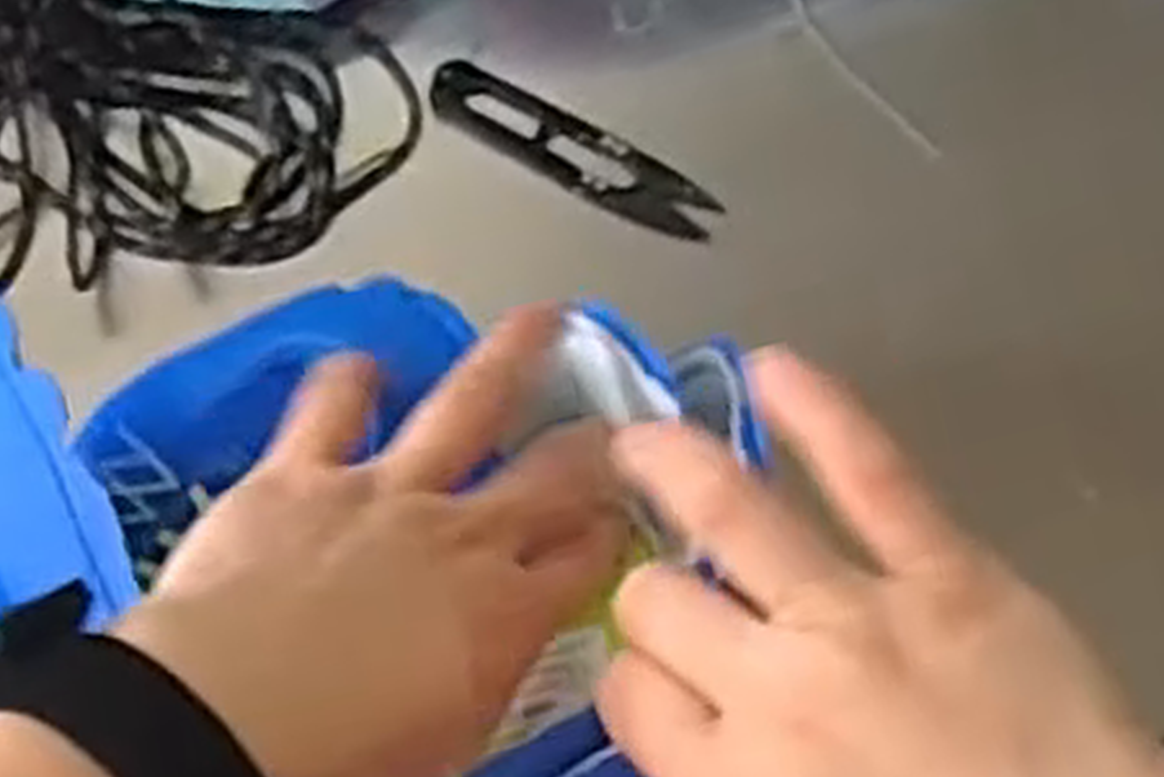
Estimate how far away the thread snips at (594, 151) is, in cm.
60.8
